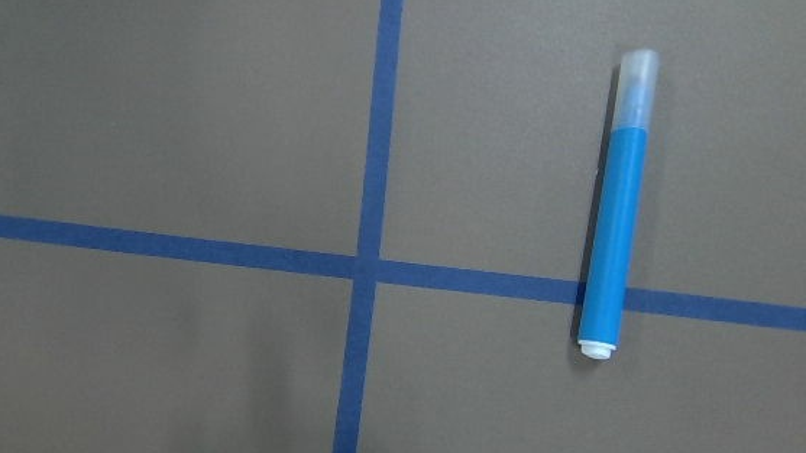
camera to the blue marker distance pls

0.276 m

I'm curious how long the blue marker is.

0.134 m

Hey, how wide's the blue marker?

0.015 m

